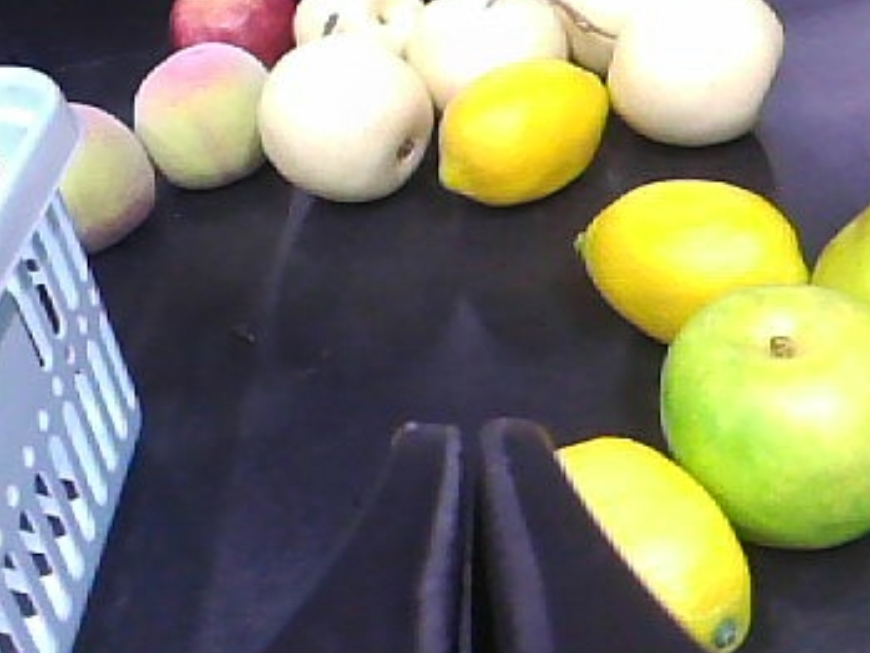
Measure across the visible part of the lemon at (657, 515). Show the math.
True span ≈ 7.0 cm
Opposite edges: (596, 439), (749, 630)
Apparent span = √((749 - 596)² + (630 - 439)²) = 245 px
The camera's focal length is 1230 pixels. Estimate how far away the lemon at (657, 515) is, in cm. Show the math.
Distance = focal length · true span / apparent span = 1230 · 7.0 / 245 = 35.1 cm
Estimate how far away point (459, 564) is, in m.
0.092
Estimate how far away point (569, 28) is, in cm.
63.8
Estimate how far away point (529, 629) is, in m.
0.081
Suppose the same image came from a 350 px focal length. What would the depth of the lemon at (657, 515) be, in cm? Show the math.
Distance = focal length · true span / apparent span = 350 · 7.0 / 245 = 10.0 cm
